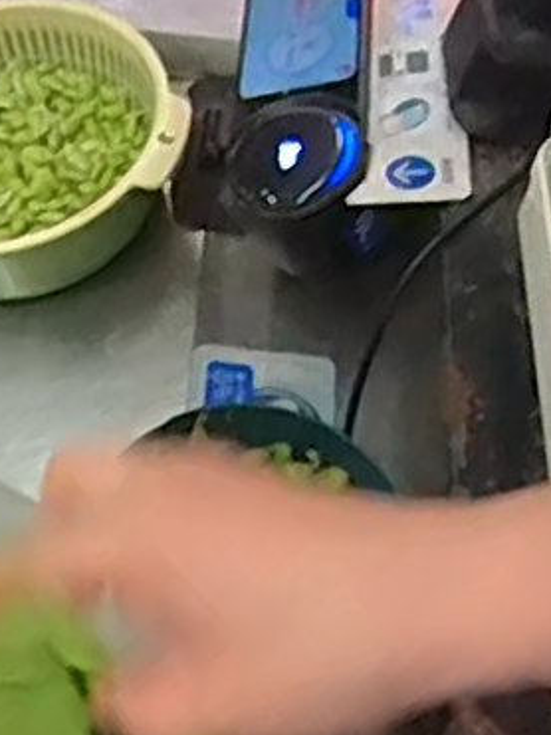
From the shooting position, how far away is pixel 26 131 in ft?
2.397

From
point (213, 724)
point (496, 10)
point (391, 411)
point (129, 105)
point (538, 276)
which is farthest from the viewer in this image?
point (129, 105)

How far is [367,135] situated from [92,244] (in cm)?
18.4

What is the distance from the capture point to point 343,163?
24.89 inches

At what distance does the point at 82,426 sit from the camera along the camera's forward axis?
684 mm

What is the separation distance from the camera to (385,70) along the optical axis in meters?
0.679

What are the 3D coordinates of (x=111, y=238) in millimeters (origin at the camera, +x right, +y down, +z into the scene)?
(-99, -78, 717)

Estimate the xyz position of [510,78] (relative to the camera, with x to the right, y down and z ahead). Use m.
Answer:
(0.119, -0.146, 0.601)

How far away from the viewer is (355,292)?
2.184ft

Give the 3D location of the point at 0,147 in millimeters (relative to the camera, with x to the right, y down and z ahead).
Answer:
(-170, -135, 723)

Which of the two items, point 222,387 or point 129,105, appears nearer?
point 222,387

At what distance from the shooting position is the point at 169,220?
727mm

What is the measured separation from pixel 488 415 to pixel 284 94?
224 mm

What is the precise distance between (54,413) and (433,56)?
0.977 feet

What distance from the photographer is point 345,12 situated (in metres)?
0.685

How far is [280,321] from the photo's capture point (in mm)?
697

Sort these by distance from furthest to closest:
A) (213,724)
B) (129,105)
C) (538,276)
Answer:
1. (129,105)
2. (538,276)
3. (213,724)

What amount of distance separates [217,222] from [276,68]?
10.7cm

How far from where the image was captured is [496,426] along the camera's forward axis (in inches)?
21.60

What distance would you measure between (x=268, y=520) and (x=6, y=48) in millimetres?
543

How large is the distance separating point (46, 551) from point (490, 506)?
0.376 ft

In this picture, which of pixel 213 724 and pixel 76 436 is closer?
pixel 213 724

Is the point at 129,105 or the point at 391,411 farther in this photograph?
the point at 129,105
